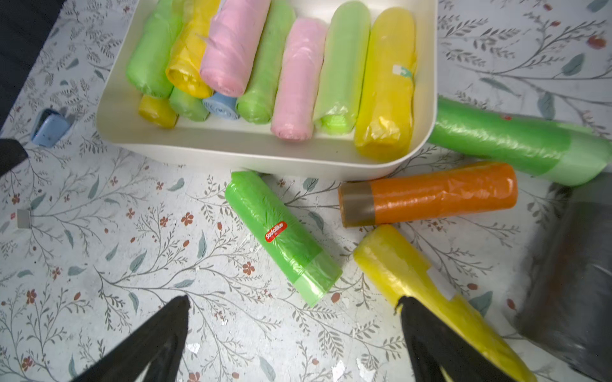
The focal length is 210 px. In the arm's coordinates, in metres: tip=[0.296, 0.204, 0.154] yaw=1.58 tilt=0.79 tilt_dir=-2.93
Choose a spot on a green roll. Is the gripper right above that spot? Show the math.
Green roll: pixel (311, 271)
Where the gripper would land: (320, 285)
Gap right in the image ≈ -0.008 m
Gap up in the image ≈ 0.010 m
Image right, in the arm's axes = (cos(yaw), sin(yaw)) = (cos(1.58), sin(1.58)) = (-0.009, 1.000)
Image up, in the arm's axes = (-sin(yaw), cos(yaw)) = (-1.000, -0.009)
Move = gap right · image right + gap up · image up = -0.008 · (-0.009, 1.000) + 0.010 · (-1.000, -0.009) = (-0.010, -0.008) m
New position = tip + move = (0.296, 0.204) + (-0.010, -0.008) = (0.286, 0.196) m
Length of the move = √((-0.010)² + (-0.008)²) = 0.013 m
Lined up (within 0.02 m)? 0.013 < 0.02, so yes
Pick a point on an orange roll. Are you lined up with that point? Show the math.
Orange roll: pixel (479, 187)
Where the gripper would land: (320, 285)
Gap right in the image ≈ 0.140 m
Gap up in the image ≈ 0.076 m
Image right, in the arm's axes = (cos(yaw), sin(yaw)) = (cos(1.58), sin(1.58)) = (-0.009, 1.000)
Image up, in the arm's axes = (-sin(yaw), cos(yaw)) = (-1.000, -0.009)
Move = gap right · image right + gap up · image up = 0.140 · (-0.009, 1.000) + 0.076 · (-1.000, -0.009) = (-0.077, 0.139) m
New position = tip + move = (0.296, 0.204) + (-0.077, 0.139) = (0.219, 0.343) m
Length of the move = √((-0.077)² + 0.139²) = 0.159 m
Lined up (within 0.02 m)? 0.159 ≥ 0.02, so no
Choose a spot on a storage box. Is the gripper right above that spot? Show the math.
Storage box: pixel (236, 145)
Where the gripper would land: (320, 285)
Gap right in the image ≈ -0.113 m
Gap up in the image ≈ 0.157 m
Image right, in the arm's axes = (cos(yaw), sin(yaw)) = (cos(1.58), sin(1.58)) = (-0.009, 1.000)
Image up, in the arm's axes = (-sin(yaw), cos(yaw)) = (-1.000, -0.009)
Move = gap right · image right + gap up · image up = -0.113 · (-0.009, 1.000) + 0.157 · (-1.000, -0.009) = (-0.156, -0.114) m
New position = tip + move = (0.296, 0.204) + (-0.156, -0.114) = (0.140, 0.090) m
Length of the move = √((-0.156)² + (-0.114)²) = 0.193 m
Lined up (within 0.02 m)? 0.193 ≥ 0.02, so no
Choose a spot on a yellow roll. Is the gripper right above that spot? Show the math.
Yellow roll: pixel (398, 269)
Where the gripper would land: (320, 285)
Gap right in the image ≈ 0.067 m
Gap up in the image ≈ 0.012 m
Image right, in the arm's axes = (cos(yaw), sin(yaw)) = (cos(1.58), sin(1.58)) = (-0.009, 1.000)
Image up, in the arm's axes = (-sin(yaw), cos(yaw)) = (-1.000, -0.009)
Move = gap right · image right + gap up · image up = 0.067 · (-0.009, 1.000) + 0.012 · (-1.000, -0.009) = (-0.013, 0.067) m
New position = tip + move = (0.296, 0.204) + (-0.013, 0.067) = (0.283, 0.271) m
Length of the move = √((-0.013)² + 0.067²) = 0.068 m
Lined up (within 0.02 m)? 0.068 ≥ 0.02, so no
